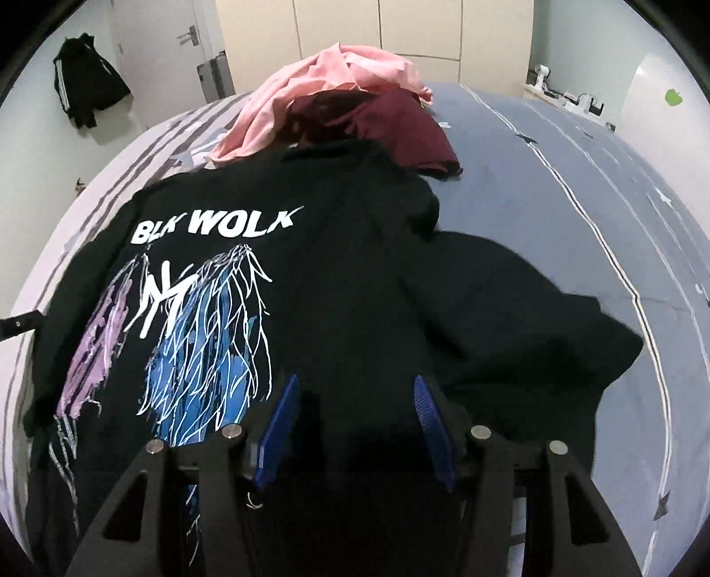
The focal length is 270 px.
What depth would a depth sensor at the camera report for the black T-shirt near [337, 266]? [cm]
Roughly 18.2 cm
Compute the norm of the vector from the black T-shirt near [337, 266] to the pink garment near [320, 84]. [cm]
Roughly 28.0 cm
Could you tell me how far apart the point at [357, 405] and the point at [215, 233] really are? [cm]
Roughly 19.7 cm
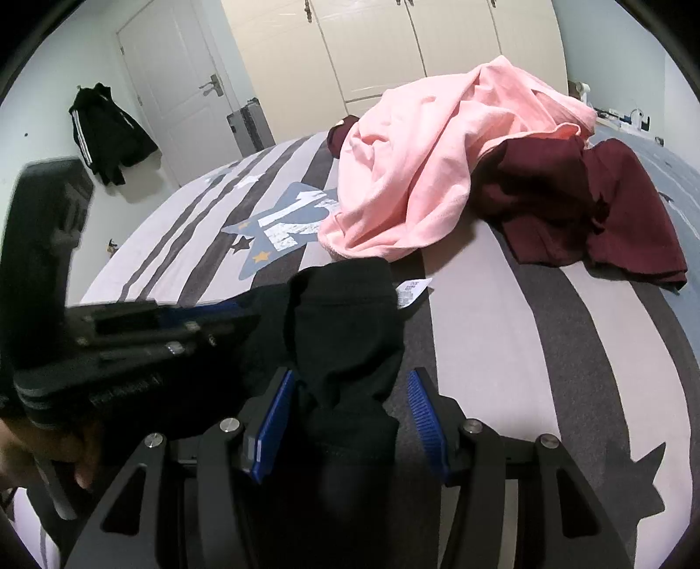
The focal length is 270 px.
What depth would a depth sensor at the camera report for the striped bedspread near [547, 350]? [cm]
Roughly 11.3 cm
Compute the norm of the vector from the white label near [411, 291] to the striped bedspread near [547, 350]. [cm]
Roughly 8.8 cm
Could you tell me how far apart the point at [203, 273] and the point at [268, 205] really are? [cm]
Roughly 13.3 cm
